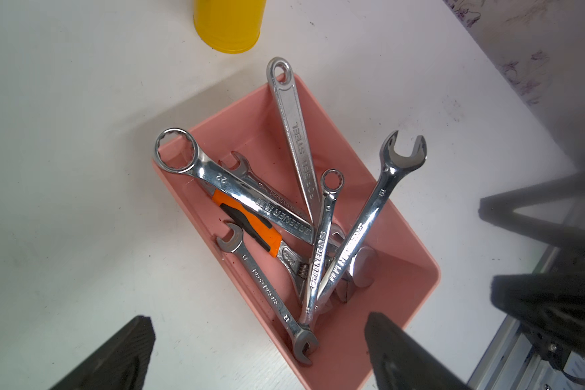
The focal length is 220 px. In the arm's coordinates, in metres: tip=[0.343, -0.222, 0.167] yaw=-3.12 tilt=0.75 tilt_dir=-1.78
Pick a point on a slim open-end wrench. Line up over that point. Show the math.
Slim open-end wrench: at (303, 338)
Going straight down, the gripper lands at: (239, 296)
Gap right in the picture ~ 0.072 m
Gap up in the picture ~ -0.047 m
Picture right, in the arm's axes = (cos(yaw), sin(yaw)) = (cos(-3.12), sin(-3.12)) = (-1.000, -0.022)
Picture up, in the arm's axes = (-sin(yaw), cos(yaw)) = (0.022, -1.000)
Move = gap right * picture right + gap up * picture up = 0.072 * (-1.000, -0.022) + (-0.047) * (0.022, -1.000) = (-0.073, 0.045) m
Target = tip + move = (0.343, -0.222) + (-0.073, 0.045) = (0.270, -0.177) m
Length of the move = sqrt((-0.073)**2 + 0.045**2) = 0.086 m
Already lined up (within 0.02 m)? 0.086 >= 0.02, so no
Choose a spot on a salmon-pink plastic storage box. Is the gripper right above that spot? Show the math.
Salmon-pink plastic storage box: at (245, 128)
Going straight down, the gripper lands at: (239, 296)
Gap right in the picture ~ 0.008 m
Gap up in the picture ~ 0.159 m
Picture right, in the arm's axes = (cos(yaw), sin(yaw)) = (cos(-3.12), sin(-3.12)) = (-1.000, -0.022)
Picture up, in the arm's axes = (-sin(yaw), cos(yaw)) = (0.022, -1.000)
Move = gap right * picture right + gap up * picture up = 0.008 * (-1.000, -0.022) + 0.159 * (0.022, -1.000) = (-0.005, -0.159) m
Target = tip + move = (0.343, -0.222) + (-0.005, -0.159) = (0.338, -0.381) m
Length of the move = sqrt((-0.005)**2 + (-0.159)**2) = 0.159 m
Lined up (within 0.02 m)? 0.159 >= 0.02, so no
